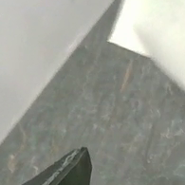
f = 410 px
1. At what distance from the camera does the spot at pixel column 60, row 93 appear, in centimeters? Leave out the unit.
82
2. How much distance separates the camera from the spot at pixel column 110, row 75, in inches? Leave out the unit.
31
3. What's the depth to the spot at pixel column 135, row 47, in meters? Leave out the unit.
0.29
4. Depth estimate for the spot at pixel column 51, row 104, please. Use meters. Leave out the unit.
0.81
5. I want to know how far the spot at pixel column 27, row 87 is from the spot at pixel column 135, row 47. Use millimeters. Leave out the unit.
561
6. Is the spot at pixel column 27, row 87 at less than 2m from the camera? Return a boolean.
True
